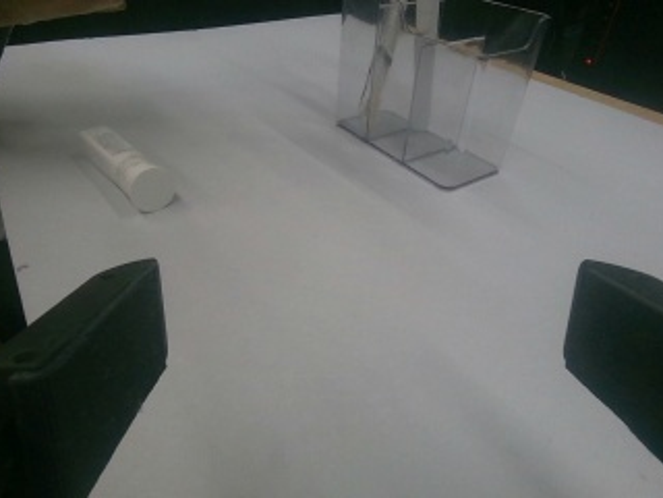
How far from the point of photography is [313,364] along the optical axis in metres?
0.18

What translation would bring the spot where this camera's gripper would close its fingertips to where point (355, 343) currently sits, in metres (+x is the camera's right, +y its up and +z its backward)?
(0.006, -0.034, -0.080)

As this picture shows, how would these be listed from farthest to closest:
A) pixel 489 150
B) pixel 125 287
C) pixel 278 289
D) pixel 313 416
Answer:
1. pixel 489 150
2. pixel 278 289
3. pixel 313 416
4. pixel 125 287

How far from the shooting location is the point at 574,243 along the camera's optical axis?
262 millimetres

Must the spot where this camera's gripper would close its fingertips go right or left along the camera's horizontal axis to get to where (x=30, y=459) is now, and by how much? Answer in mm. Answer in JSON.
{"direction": "left", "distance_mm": 43}

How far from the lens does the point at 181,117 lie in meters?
0.36

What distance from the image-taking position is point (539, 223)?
0.28 meters

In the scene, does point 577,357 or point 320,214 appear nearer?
point 577,357

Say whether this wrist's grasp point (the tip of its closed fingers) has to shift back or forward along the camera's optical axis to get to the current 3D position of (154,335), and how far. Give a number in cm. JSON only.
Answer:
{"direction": "back", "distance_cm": 2.8}

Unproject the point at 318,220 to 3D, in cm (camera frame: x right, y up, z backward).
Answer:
(-0.8, 1.6, -26.2)

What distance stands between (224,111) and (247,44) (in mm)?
202

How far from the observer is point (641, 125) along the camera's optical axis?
16.38 inches

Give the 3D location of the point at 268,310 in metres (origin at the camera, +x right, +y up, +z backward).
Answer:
(-0.029, -0.028, -0.204)

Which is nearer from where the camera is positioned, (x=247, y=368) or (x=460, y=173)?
(x=247, y=368)

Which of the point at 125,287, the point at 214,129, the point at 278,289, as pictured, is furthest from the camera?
the point at 214,129

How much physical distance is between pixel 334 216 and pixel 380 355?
0.10m

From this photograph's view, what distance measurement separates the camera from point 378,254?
242 millimetres

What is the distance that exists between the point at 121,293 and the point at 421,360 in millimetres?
141

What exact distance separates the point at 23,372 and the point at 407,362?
0.502 feet

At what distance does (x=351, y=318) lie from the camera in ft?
0.67

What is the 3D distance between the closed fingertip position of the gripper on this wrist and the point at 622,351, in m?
0.06

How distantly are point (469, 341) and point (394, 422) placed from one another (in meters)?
0.06

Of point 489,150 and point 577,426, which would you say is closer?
point 577,426

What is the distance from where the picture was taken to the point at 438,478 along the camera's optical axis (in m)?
0.15

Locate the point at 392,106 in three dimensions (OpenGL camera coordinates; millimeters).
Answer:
(41, 97, -308)

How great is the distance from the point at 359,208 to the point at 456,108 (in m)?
0.08

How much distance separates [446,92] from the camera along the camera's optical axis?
26.7cm
